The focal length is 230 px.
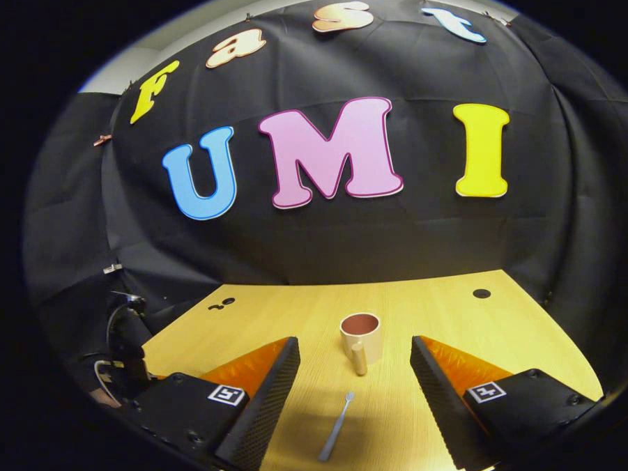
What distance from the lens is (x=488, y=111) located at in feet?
1.230

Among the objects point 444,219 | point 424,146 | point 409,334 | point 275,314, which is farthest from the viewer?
point 275,314

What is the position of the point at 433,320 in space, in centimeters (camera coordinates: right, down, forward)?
(26.8, 22.3, 43.2)

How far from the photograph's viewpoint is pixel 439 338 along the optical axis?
364mm

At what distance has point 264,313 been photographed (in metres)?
0.642

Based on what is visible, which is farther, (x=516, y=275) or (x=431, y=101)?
(x=516, y=275)

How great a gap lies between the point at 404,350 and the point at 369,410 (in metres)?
0.167

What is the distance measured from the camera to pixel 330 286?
0.745 metres

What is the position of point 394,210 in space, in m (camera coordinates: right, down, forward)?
(0.208, -0.075, 0.560)

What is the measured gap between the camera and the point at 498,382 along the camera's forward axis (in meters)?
0.050

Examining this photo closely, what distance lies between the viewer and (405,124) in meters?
0.467

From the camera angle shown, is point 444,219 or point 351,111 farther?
point 444,219

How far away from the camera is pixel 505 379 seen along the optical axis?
5.0 centimetres

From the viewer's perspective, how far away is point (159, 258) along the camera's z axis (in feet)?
2.619

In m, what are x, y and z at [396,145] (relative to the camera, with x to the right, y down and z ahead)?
(0.197, -0.259, 0.493)

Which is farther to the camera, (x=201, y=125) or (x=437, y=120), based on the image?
(x=201, y=125)

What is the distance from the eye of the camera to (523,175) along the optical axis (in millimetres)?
406

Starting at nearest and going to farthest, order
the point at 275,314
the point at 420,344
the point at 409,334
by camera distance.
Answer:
the point at 420,344 → the point at 409,334 → the point at 275,314

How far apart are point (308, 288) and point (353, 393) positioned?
1.574 ft

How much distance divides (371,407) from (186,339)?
1.828 ft

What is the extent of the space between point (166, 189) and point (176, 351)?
60.7cm

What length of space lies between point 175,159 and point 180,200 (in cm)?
16.4

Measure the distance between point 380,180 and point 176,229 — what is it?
29.18 inches
